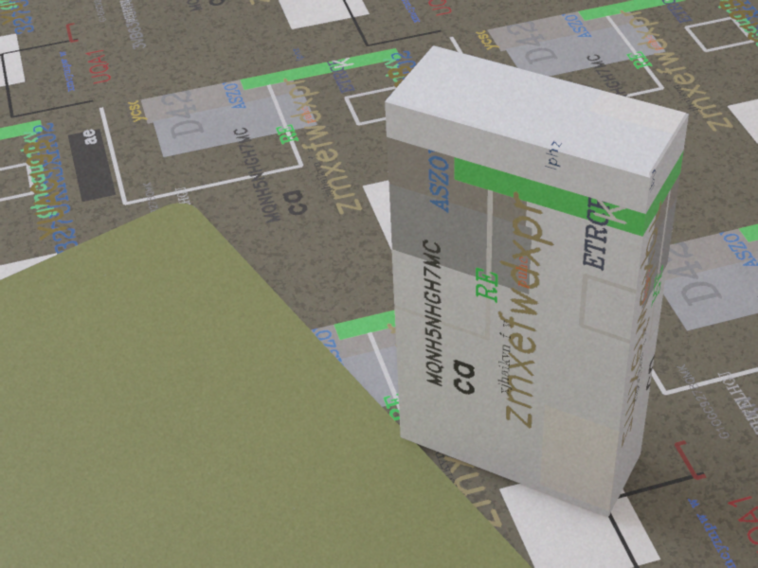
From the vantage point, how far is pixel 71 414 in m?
0.600

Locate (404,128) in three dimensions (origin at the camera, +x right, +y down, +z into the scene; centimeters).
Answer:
(0.8, -5.2, 46.5)

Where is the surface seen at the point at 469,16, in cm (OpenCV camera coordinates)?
(5.3, -15.8, 81.5)

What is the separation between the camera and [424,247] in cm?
49.8

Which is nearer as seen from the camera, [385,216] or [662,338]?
[662,338]

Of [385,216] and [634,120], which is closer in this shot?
[634,120]

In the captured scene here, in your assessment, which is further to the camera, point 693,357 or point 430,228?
point 693,357

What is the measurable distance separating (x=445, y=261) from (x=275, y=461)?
0.434ft

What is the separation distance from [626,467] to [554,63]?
30.1 centimetres

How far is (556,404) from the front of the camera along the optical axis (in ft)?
1.702

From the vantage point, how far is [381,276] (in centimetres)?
65.7

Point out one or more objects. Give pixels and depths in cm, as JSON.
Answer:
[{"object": "box", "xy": [529, 269], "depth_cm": 47.9}]

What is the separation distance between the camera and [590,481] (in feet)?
1.767

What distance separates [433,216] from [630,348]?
83 millimetres

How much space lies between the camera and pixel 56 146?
29.18 inches

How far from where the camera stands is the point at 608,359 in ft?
1.604

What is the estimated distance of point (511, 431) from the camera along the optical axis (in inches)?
21.36

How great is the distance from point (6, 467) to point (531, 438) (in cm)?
22.0
